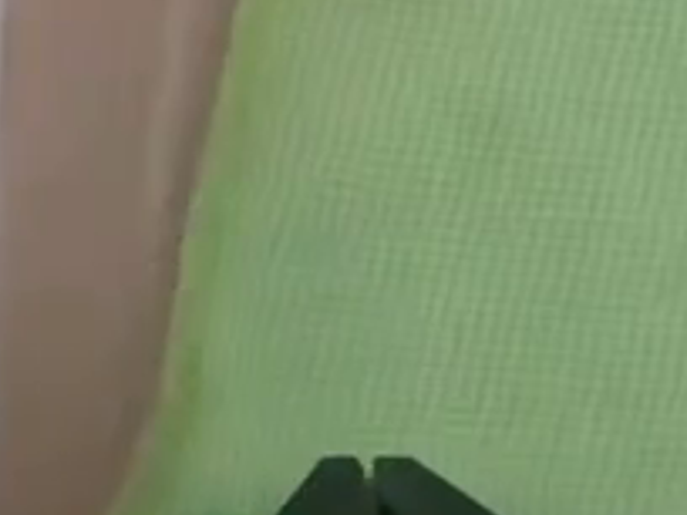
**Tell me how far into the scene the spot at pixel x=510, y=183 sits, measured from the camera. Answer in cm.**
Approximately 14.2 cm.

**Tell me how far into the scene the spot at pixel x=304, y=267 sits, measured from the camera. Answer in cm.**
Approximately 13.9 cm.

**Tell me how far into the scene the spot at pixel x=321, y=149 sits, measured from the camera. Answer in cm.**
Approximately 14.1 cm.

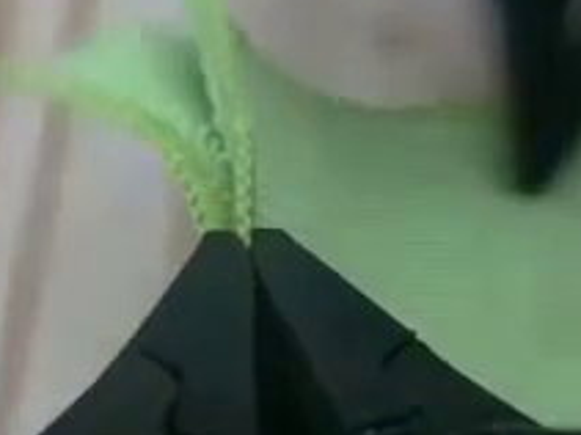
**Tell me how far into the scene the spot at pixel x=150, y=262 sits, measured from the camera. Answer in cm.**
Approximately 24.3 cm.

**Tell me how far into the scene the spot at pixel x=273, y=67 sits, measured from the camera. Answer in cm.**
Approximately 25.7 cm.

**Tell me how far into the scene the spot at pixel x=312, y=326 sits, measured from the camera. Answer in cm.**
Approximately 8.2 cm.

